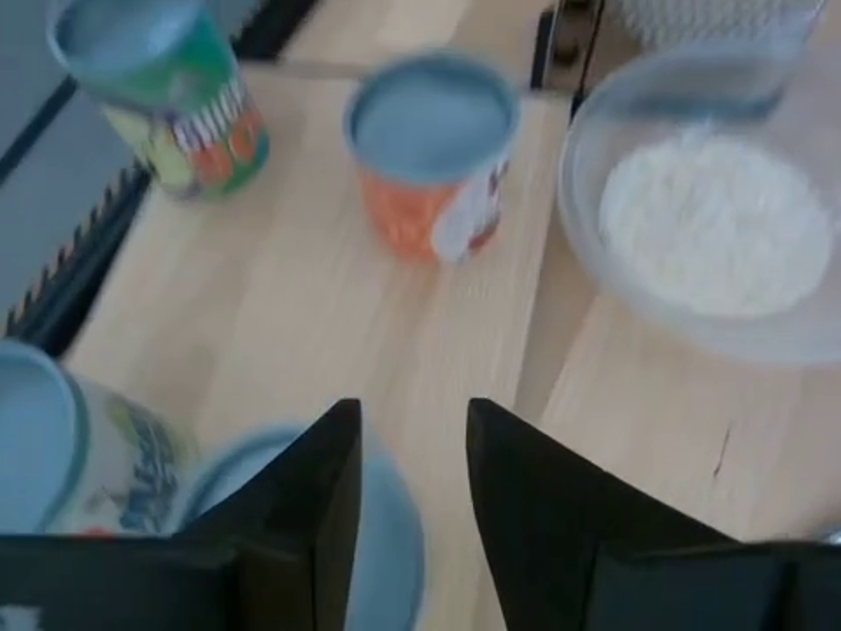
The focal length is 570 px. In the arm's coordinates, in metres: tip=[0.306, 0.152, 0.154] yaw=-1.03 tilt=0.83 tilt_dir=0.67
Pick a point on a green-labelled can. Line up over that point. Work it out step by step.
Green-labelled can: pixel (2, 437)
Where the gripper would land: (429, 510)
Gap right in the image ≈ -0.120 m
Gap up in the image ≈ 0.012 m
Image right, in the arm's axes = (cos(yaw), sin(yaw)) = (cos(-1.03), sin(-1.03)) = (0.515, -0.857)
Image up, in the arm's axes = (-sin(yaw), cos(yaw)) = (0.857, 0.515)
Move = gap right × image right + gap up × image up = -0.120 × (0.515, -0.857) + 0.012 × (0.857, 0.515) = (-0.052, 0.109) m
Goal = tip + move = (0.306, 0.152) + (-0.052, 0.109) = (0.254, 0.261) m
Length of the move = √((-0.052)² + 0.109²) = 0.121 m
Already lined up (within 0.02 m)? 0.121 ≥ 0.02, so no
